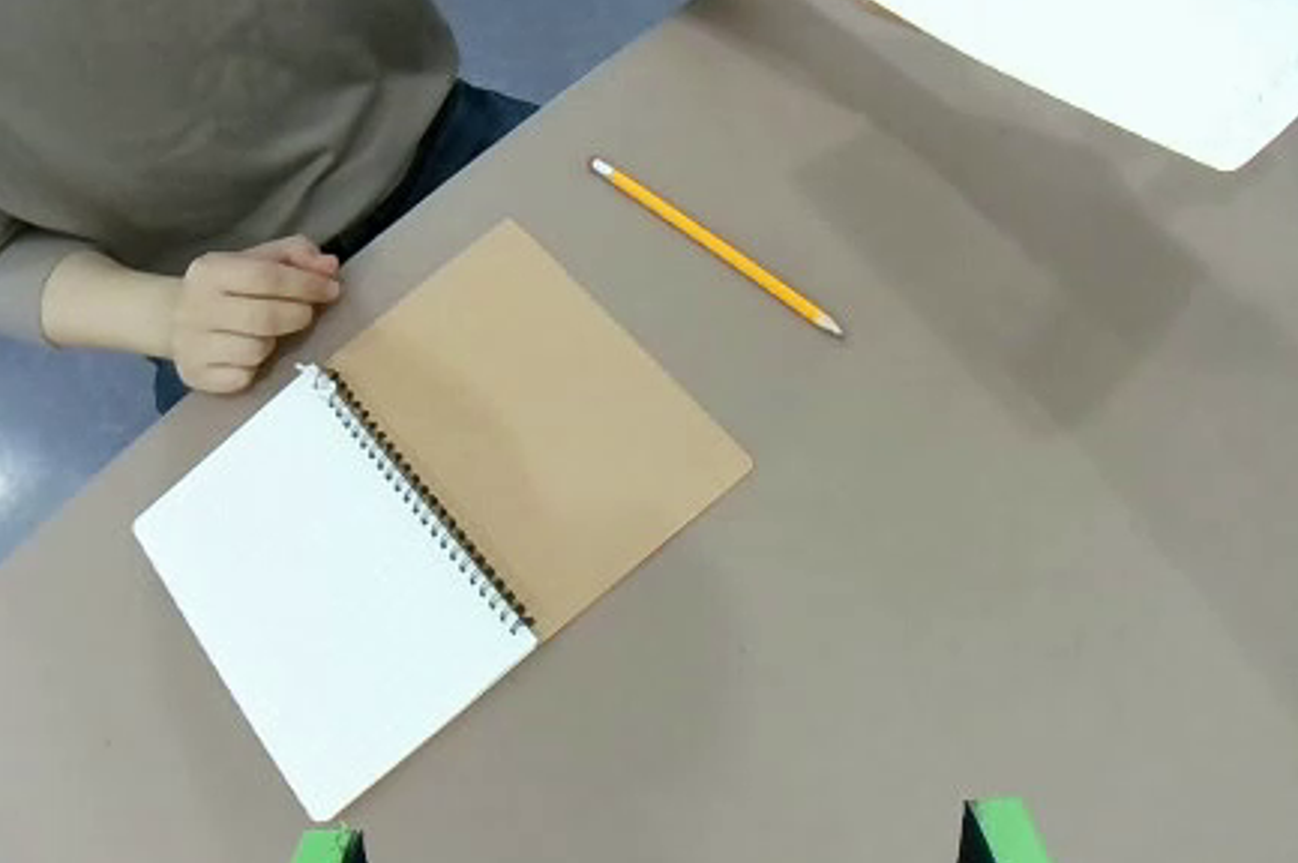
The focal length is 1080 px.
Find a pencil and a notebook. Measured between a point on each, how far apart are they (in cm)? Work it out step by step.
Pencil: at (631, 187), depth ≈ 59.2 cm
Notebook: at (451, 486), depth ≈ 55.8 cm
Offset in the image plane ≈ 19.3 cm
Depth offset = 59.2 - 55.8 = 3.4 cm
Straight-line distance = √(offset in the image plane² + depth offset²) = √(19.3² + 3.4²) = 19.6 cm
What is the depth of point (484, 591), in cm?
53.0
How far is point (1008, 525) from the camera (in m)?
0.489
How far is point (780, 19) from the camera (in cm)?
62.1
